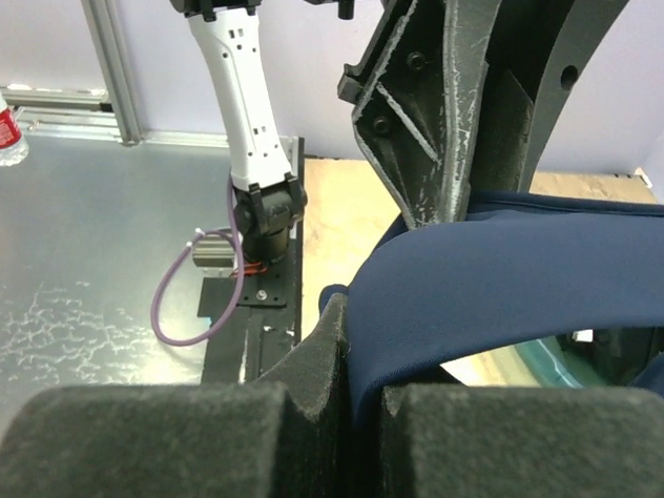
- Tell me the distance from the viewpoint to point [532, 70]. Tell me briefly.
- Point [532, 70] is at a depth of 162 millimetres.
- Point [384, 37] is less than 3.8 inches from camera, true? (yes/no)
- No
